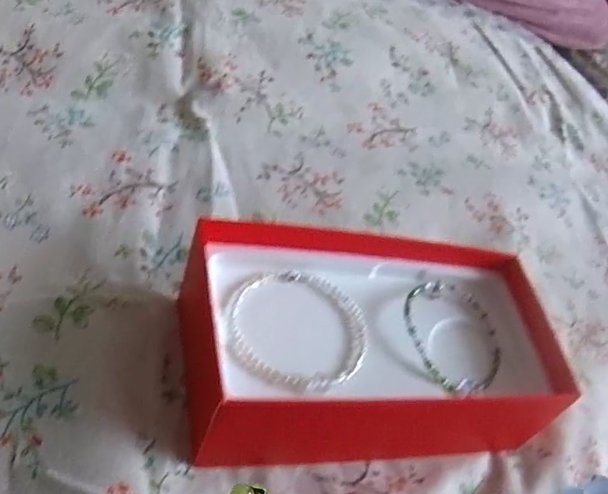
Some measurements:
How far back from the lens is the surface at column 358, row 416? Use inches. Number only.
=> 8.6
what depth is the surface at column 82, row 258 at
Use inches. Number only.
=> 10.8
How far off is the surface at column 467, row 39 from whoever took this picture? Use inches. Number only.
=> 21.8
Work out how far the surface at column 264, row 203 is from the surface at column 148, row 178. Use inches. Number only.
=> 2.8
Along the viewing direction, how far away is the surface at column 264, row 125? Use inches. Number only.
=> 15.6
How much distance separates the camera from the surface at column 177, row 218? Use inches. Number only.
=> 12.4
Can you tell how far the surface at column 264, row 203 is from the camera? Use inches. Number only.
=> 13.7
